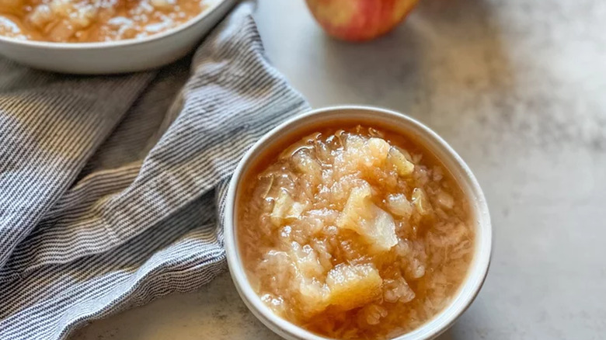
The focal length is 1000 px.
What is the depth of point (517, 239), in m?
0.491
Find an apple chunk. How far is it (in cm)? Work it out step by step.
Position in the image: (368, 220)
Opposite edges: (350, 193), (390, 248)
Apparent size = √((390 - 350)² + (248 - 193)²) = 68 px
Real size ≈ 2.8 cm
Depth = focal length × real size / apparent size = 1000 × 2.8 / 68 = 41.2 cm
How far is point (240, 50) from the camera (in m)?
0.519
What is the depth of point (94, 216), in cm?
47.4
